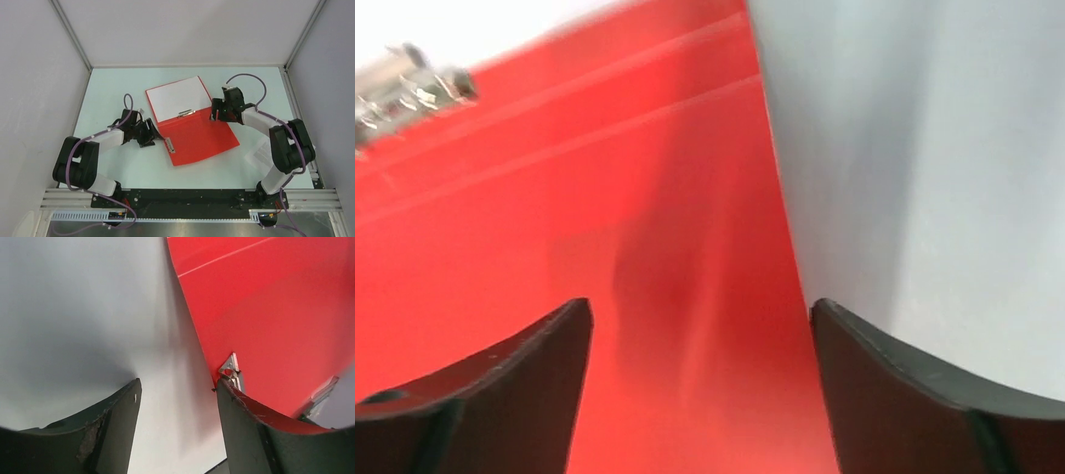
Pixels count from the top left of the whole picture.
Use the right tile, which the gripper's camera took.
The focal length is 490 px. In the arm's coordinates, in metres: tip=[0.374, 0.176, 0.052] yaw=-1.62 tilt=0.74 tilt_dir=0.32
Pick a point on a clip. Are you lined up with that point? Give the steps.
Clip: at (382, 89)
Spot straight below the gripper: (723, 263)
Offset right in the picture ≈ -0.155 m
Offset up in the picture ≈ 0.068 m
Picture right, in the arm's axes = (cos(yaw), sin(yaw)) = (cos(-1.62), sin(-1.62)) = (-0.049, -0.999)
Picture up, in the arm's axes = (-sin(yaw), cos(yaw)) = (0.999, -0.049)
Move = offset right × picture right + offset up × picture up = -0.155 × (-0.049, -0.999) + 0.068 × (0.999, -0.049) = (0.076, 0.152) m
Target = tip + move = (0.374, 0.176) + (0.076, 0.152) = (0.450, 0.328) m
Length of the move = √(0.076² + 0.152²) = 0.170 m
Lined up (within 0.02 m)? 0.170 ≥ 0.02, so no
